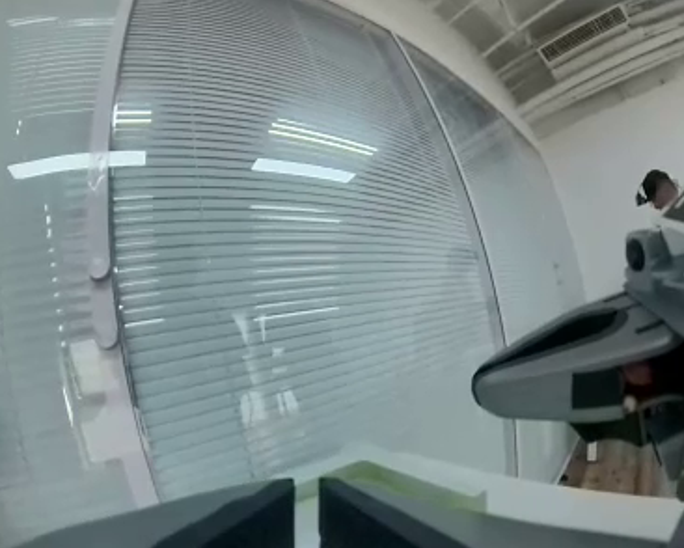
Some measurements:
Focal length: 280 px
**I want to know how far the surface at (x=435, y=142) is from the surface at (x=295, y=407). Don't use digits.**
eight hundred eighty-six millimetres

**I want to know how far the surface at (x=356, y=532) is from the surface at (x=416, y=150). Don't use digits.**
eight hundred eighty-three millimetres

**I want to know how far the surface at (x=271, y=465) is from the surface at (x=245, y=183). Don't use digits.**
four hundred fifty millimetres

